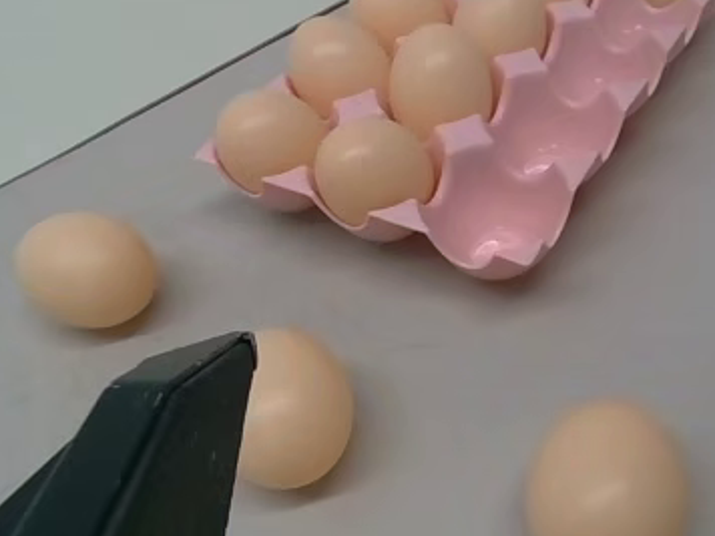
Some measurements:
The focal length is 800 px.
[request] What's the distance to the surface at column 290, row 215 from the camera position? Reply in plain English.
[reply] The depth is 0.307 metres.
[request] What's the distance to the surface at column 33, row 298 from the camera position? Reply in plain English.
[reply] The depth is 0.264 metres.
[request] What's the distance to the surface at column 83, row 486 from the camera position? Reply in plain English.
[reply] The depth is 0.067 metres.
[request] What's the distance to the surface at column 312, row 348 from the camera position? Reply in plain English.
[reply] The depth is 0.217 metres.
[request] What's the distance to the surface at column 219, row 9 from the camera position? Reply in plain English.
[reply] The depth is 0.445 metres.
